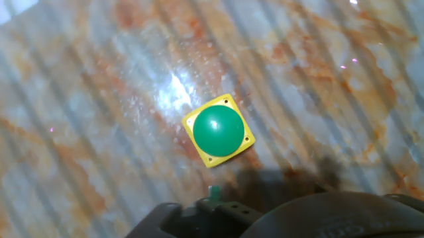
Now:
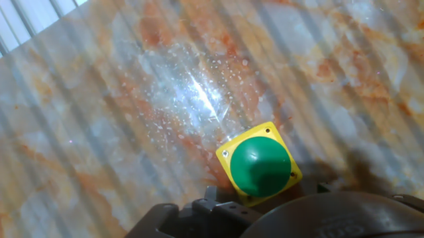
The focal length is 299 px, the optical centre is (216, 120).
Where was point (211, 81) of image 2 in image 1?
[179, 61]
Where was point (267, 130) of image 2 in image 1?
[225, 101]
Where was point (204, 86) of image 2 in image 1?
[173, 65]
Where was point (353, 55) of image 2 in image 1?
[303, 40]
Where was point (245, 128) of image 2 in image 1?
[208, 101]
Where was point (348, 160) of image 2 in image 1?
[296, 130]
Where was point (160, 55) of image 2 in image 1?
[133, 37]
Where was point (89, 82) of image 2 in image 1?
[66, 61]
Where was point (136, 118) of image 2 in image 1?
[110, 94]
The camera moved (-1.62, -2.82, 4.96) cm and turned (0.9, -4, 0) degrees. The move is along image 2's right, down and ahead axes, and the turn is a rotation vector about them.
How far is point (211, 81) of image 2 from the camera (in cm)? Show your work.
In image 1: (179, 61)
Lens distortion: small
Corrected for the turn = (179, 61) rotated by (-0.9, 4, 0) degrees = (200, 66)
Parallax in y = 66 - 81 = -15 px
Pixels from centre = 66 - 120 = -54 px
Depth = (focal length * move down - pixels from centre * move ahead) / parallax = (299 * (-2.82) - (-54) * 4.96) / (-15) = (-843.18 - (-267.84)) / (-15) = -575.34 / (-15) = 38.4 cm
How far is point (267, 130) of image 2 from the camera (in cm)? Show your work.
In image 1: (225, 101)
Lens distortion: small
Corrected for the turn = (225, 101) rotated by (-0.9, 4, 0) degrees = (246, 106)
Parallax in y = 106 - 130 = -24 px
Pixels from centre = 106 - 120 = -14 px
Depth = (focal length * move down - pixels from centre * move ahead) / parallax = (299 * (-2.82) - (-14) * 4.96) / (-24) = (-843.18 - (-69.44)) / (-24) = -773.74 / (-24) = 32.2 cm
